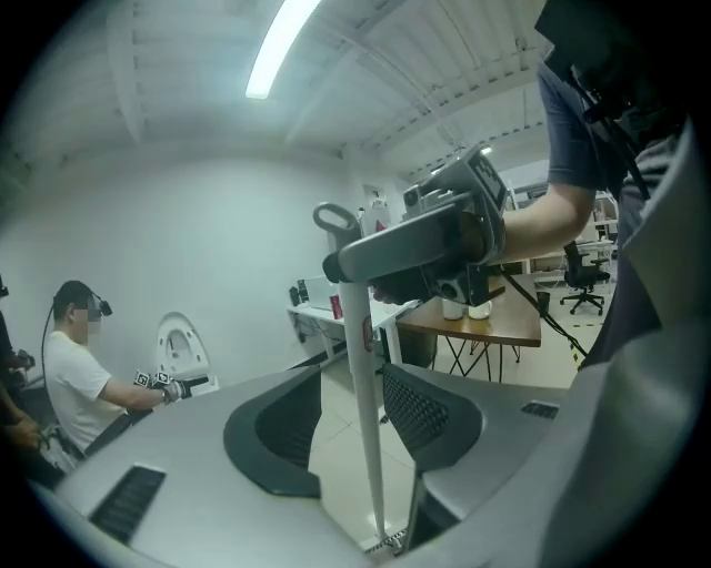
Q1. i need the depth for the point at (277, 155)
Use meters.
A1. 1.65 m

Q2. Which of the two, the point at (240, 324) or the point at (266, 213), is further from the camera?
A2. the point at (266, 213)

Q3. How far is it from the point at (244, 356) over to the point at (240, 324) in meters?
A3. 0.32 m

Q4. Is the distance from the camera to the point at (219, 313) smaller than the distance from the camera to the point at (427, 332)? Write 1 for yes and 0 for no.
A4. 0

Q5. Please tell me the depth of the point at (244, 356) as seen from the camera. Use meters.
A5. 1.35 m

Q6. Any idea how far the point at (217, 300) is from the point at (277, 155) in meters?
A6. 1.74 m

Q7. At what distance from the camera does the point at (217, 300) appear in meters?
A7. 1.24 m

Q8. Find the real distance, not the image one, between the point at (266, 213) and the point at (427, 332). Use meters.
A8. 1.75 m

